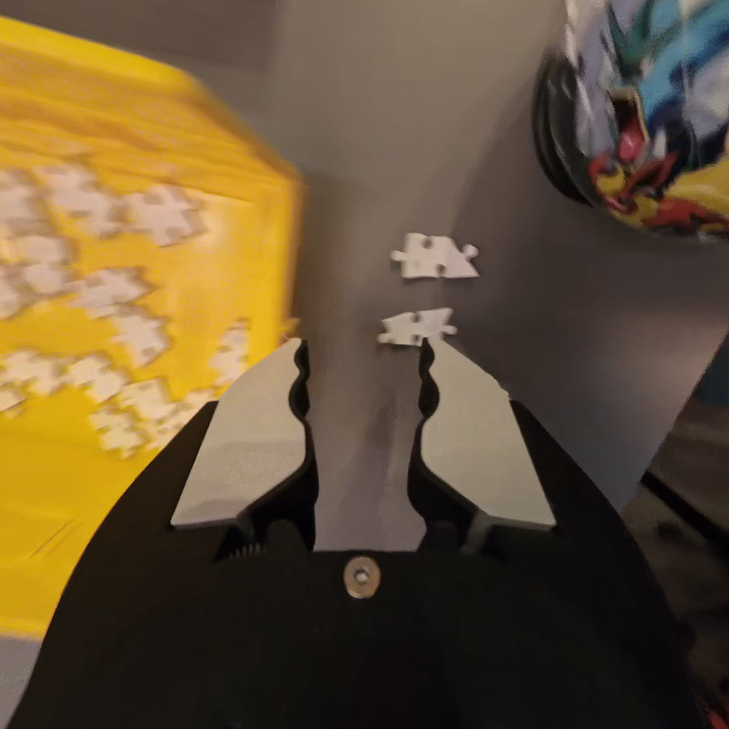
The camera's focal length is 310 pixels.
The point at 659,89 is at a depth of 79 mm.
Between the point at 461,285 and the point at 688,77, the one more in the foreground is the point at 688,77.
Along the camera's viewing axis, the point at 327,510 is 245 mm out.
